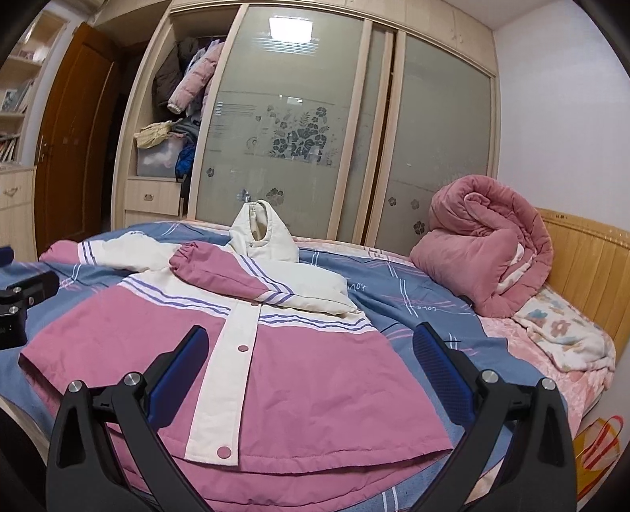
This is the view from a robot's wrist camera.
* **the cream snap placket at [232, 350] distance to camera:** 31.5 centimeters
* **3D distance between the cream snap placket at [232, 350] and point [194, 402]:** 10.5 centimeters
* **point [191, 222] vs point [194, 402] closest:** Point [194, 402]
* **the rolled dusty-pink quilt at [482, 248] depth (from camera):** 75.5 centimeters
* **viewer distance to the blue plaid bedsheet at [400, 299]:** 66.4 centimeters
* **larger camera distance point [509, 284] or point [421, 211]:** Point [421, 211]
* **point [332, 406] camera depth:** 25.2 centimeters
